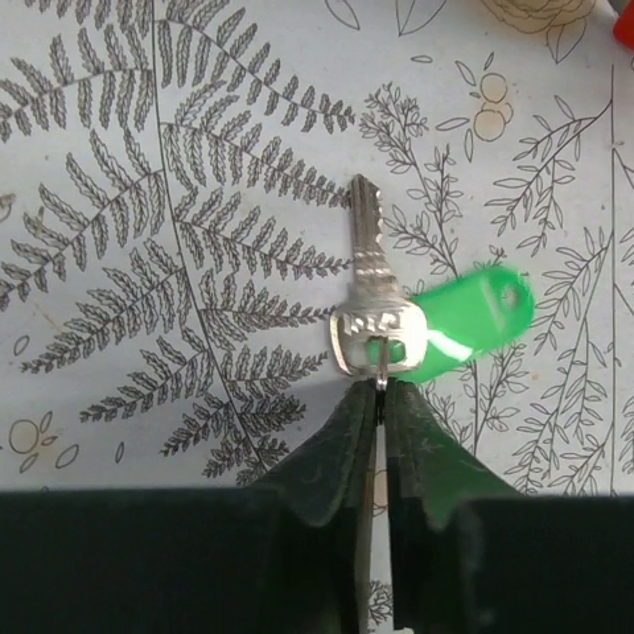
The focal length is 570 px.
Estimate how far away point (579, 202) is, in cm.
16.6
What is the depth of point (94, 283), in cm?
13.9
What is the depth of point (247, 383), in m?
0.148
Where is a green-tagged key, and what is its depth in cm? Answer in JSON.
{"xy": [477, 309], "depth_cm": 15.7}
